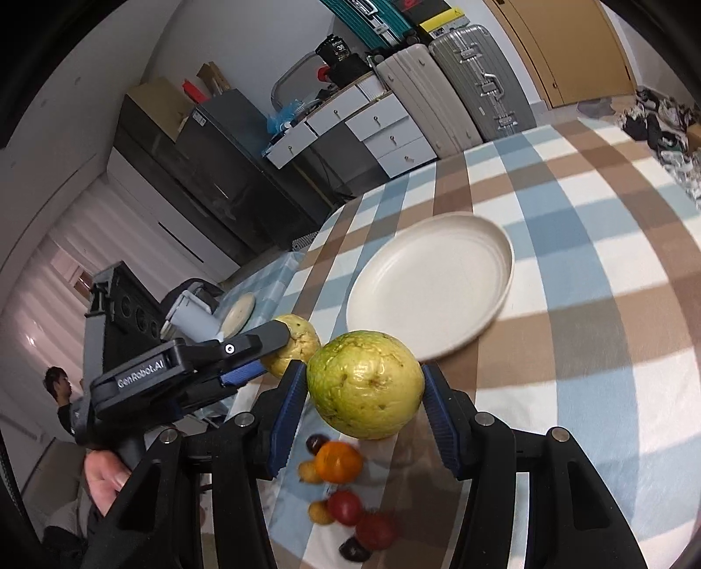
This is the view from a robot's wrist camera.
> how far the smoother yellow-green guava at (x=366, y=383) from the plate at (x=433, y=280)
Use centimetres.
22
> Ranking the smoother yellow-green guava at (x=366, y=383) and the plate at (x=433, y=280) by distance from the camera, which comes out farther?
plate
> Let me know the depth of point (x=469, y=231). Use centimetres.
29
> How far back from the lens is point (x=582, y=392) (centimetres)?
13
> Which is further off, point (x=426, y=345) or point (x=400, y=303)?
point (x=400, y=303)
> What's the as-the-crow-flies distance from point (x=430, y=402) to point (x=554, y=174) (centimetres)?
36
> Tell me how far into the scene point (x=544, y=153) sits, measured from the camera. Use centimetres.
30
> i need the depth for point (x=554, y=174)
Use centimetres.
27
